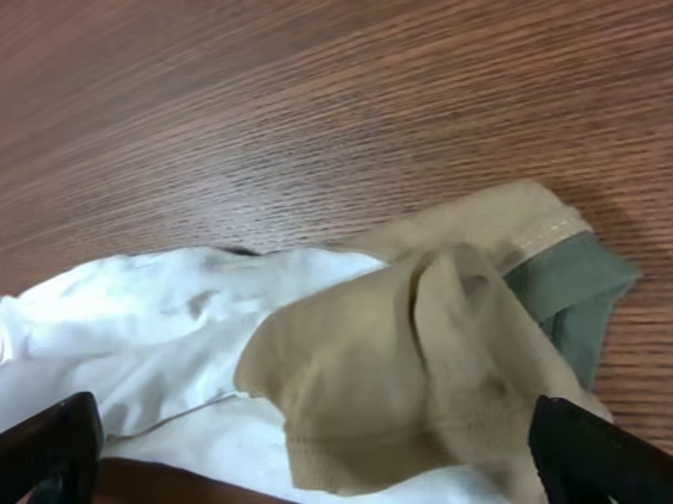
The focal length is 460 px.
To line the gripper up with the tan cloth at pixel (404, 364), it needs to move 2.2cm right.
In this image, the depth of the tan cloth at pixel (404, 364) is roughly 12.8cm.
